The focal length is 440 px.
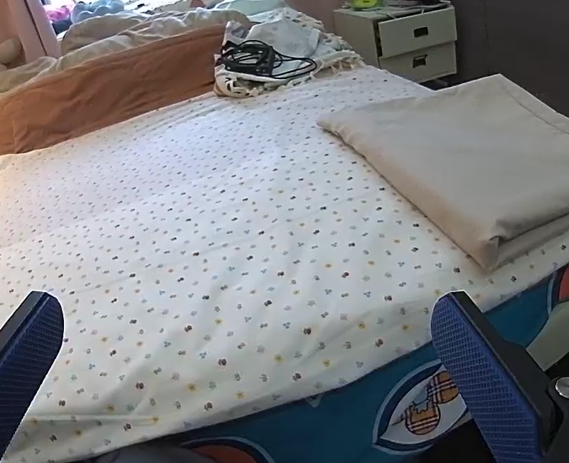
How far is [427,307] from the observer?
1.125 ft

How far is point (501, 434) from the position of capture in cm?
8.7

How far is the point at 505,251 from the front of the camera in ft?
1.157

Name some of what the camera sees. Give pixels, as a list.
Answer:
- folded cloth (482, 159)

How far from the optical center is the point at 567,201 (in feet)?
1.190

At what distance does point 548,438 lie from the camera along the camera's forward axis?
71mm

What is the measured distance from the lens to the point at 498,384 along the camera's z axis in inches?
3.59
